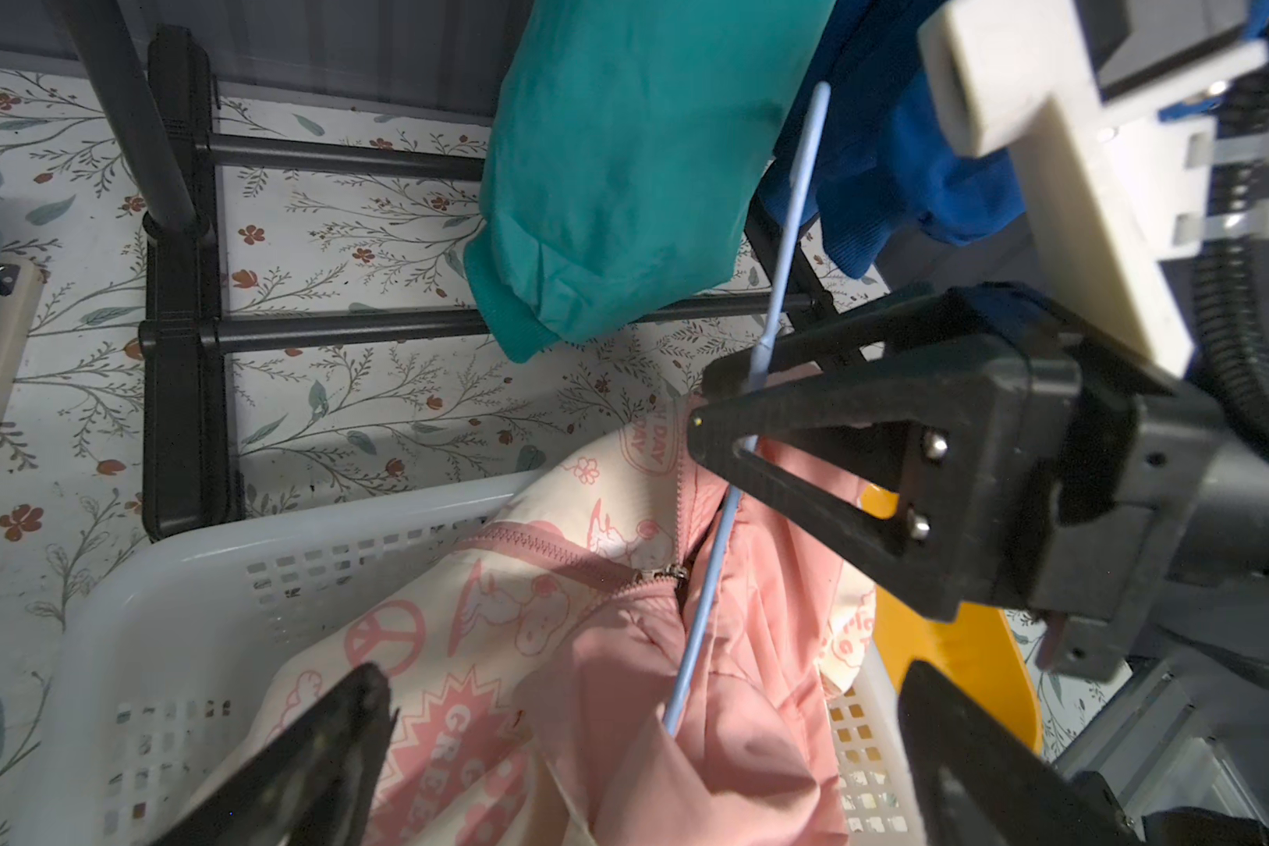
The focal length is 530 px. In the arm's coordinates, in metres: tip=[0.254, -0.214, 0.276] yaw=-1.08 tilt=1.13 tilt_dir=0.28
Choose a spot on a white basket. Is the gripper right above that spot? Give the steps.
White basket: at (184, 636)
Where the gripper would land: (486, 740)
Offset right in the image ~ -0.119 m
Offset up in the image ~ 0.032 m
Image right, in the arm's axes = (cos(yaw), sin(yaw)) = (cos(-1.08), sin(-1.08)) = (0.471, -0.882)
Image up, in the arm's axes = (-sin(yaw), cos(yaw)) = (0.882, 0.471)
Move = offset right * image right + offset up * image up = -0.119 * (0.471, -0.882) + 0.032 * (0.882, 0.471) = (-0.028, 0.120) m
New position = tip + move = (0.254, -0.214) + (-0.028, 0.120) = (0.226, -0.094) m
Length of the move = sqrt((-0.028)**2 + 0.120**2) = 0.123 m
Lined up (within 0.02 m)? 0.123 >= 0.02, so no
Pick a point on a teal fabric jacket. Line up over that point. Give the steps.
Teal fabric jacket: at (678, 18)
Where the gripper would land: (486, 740)
Offset right in the image ~ -0.006 m (measured parallel to the ground, though from here the point appears right of the landing spot)
Offset up in the image ~ 0.157 m
Image right, in the arm's axes = (cos(yaw), sin(yaw)) = (cos(-1.08), sin(-1.08)) = (0.471, -0.882)
Image up, in the arm's axes = (-sin(yaw), cos(yaw)) = (0.882, 0.471)
Move = offset right * image right + offset up * image up = -0.006 * (0.471, -0.882) + 0.157 * (0.882, 0.471) = (0.136, 0.079) m
New position = tip + move = (0.254, -0.214) + (0.136, 0.079) = (0.390, -0.135) m
Length of the move = sqrt(0.136**2 + 0.079**2) = 0.157 m
Lined up before moving (within 0.02 m)? 0.157 >= 0.02, so no
